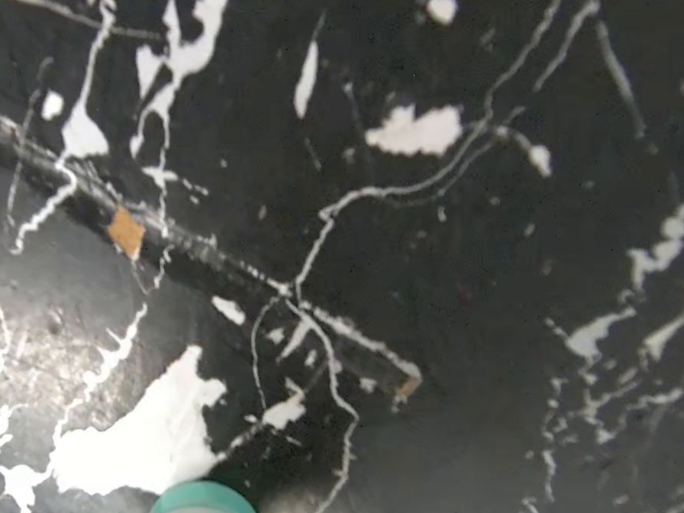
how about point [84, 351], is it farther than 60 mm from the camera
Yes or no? Yes.
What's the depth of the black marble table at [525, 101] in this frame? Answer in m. ~0.092 m.
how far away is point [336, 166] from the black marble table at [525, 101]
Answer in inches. ~1.2 in.
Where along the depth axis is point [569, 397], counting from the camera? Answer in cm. ~10.4 cm.
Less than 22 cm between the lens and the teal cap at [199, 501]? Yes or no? Yes.
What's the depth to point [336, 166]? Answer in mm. ~88 mm.
